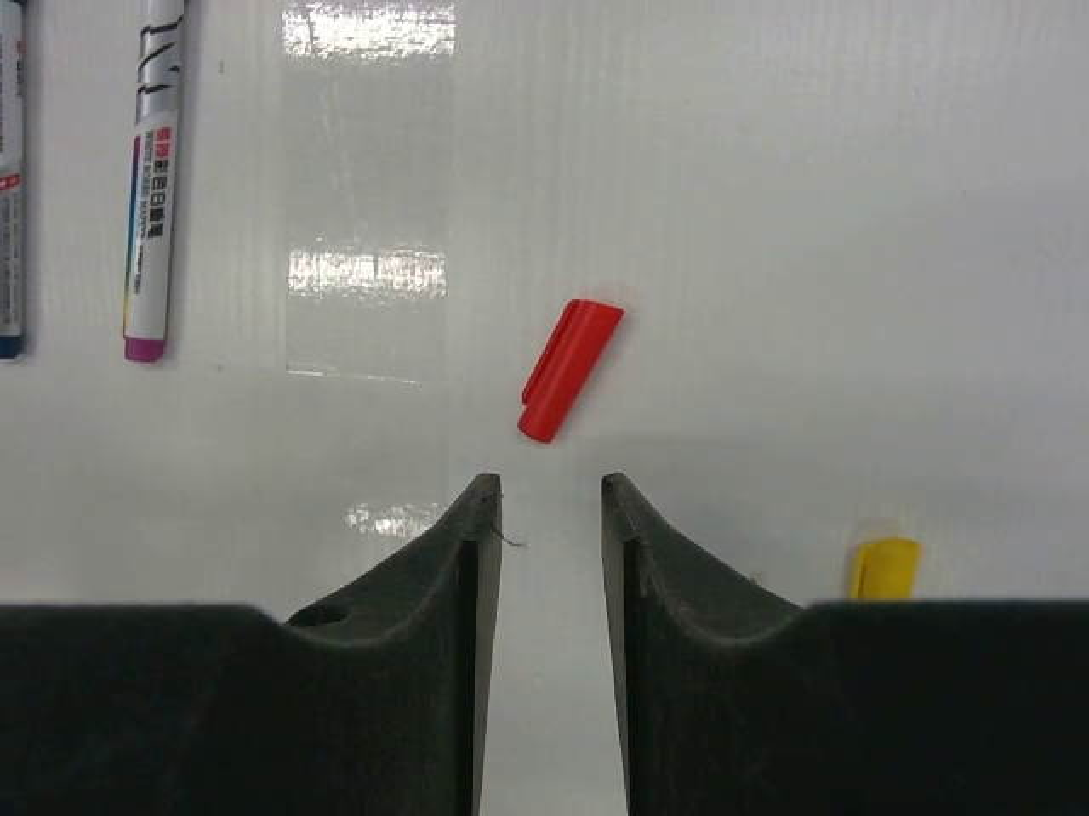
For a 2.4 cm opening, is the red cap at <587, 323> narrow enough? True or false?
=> true
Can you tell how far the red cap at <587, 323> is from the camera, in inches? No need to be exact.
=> 7 in
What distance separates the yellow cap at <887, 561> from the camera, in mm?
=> 176 mm
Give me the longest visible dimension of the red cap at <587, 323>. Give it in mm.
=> 40 mm
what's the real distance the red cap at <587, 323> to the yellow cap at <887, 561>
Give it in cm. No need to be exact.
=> 10 cm
